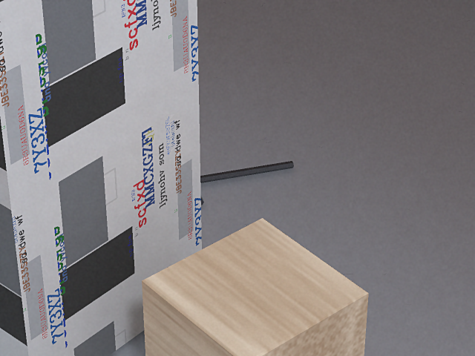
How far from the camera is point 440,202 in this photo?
24.76 inches

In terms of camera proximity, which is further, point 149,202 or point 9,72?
point 149,202

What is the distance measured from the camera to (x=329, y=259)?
59.6 centimetres

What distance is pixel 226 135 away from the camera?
0.672 metres

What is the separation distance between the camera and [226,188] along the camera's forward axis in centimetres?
63.8

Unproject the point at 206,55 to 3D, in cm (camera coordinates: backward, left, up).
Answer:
(-73.1, 1.6, 6.3)

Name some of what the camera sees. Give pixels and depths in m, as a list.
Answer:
- hex key (246, 172): 0.643 m

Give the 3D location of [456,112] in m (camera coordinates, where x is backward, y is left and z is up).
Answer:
(-0.688, -0.107, 0.032)

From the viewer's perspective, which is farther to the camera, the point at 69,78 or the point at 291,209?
the point at 291,209

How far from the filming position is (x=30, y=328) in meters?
0.502

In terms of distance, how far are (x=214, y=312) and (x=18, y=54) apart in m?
0.112

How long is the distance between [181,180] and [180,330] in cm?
7.1

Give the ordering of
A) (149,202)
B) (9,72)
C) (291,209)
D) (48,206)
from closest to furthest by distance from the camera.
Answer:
(9,72)
(48,206)
(149,202)
(291,209)

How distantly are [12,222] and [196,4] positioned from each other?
0.335 ft

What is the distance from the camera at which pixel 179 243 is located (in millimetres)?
554

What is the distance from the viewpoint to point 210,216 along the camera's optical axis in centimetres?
62.0

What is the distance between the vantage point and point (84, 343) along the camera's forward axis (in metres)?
0.532

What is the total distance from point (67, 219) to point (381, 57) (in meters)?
0.282
